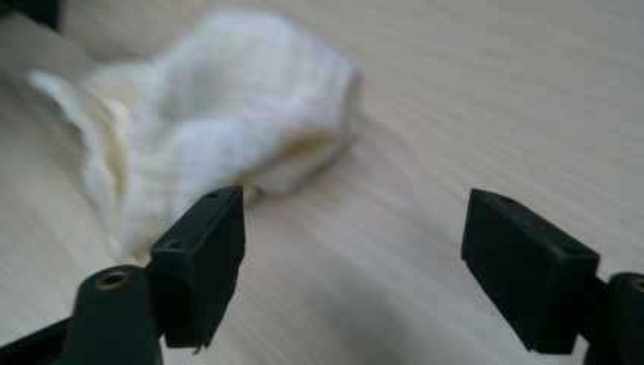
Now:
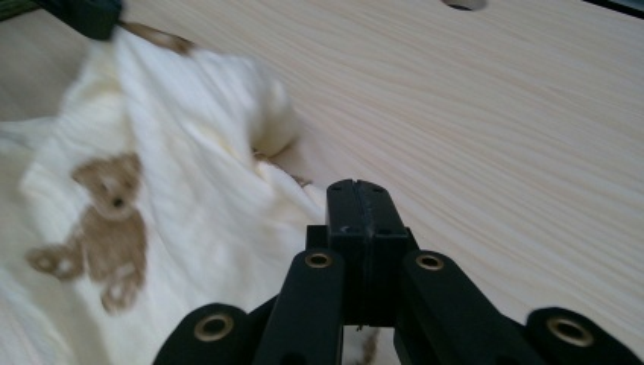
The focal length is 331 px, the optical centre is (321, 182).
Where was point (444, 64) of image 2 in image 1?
[535, 45]
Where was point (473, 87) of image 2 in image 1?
[575, 71]
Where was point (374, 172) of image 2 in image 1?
[483, 177]
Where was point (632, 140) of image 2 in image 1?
out of view
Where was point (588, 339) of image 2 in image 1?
on the gripper
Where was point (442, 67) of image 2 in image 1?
[534, 49]
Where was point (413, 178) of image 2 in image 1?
[531, 184]
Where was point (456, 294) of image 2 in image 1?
on the gripper
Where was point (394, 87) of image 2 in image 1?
[483, 74]
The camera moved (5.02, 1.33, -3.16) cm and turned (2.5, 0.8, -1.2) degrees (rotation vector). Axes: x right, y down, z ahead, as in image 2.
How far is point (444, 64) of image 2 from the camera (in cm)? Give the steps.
Match in image 1: (535, 45)
Lens distortion: small
Corrected for the turn = (535, 45) rotated by (-2.5, -0.8, 1.2) degrees = (528, 67)
Parallax in x = 528 - 444 = 84 px
Pixels from centre = 528 - 321 = 207 px
Depth = (focal length * move right - pixels from centre * move ahead) / parallax = (331 * 5.02 - 207 * (-3.16)) / 84 = (1661.62 - (-654.12)) / 84 = 2315.74 / 84 = 27.6 cm
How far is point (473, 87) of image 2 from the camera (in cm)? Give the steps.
Match in image 1: (575, 71)
Lens distortion: small
Corrected for the turn = (575, 71) rotated by (-2.5, -0.8, 1.2) degrees = (567, 93)
Parallax in x = 567 - 473 = 94 px
Pixels from centre = 567 - 321 = 246 px
Depth = (focal length * move right - pixels from centre * move ahead) / parallax = (331 * 5.02 - 246 * (-3.16)) / 94 = (1661.62 - (-777.36)) / 94 = 2438.98 / 94 = 25.9 cm
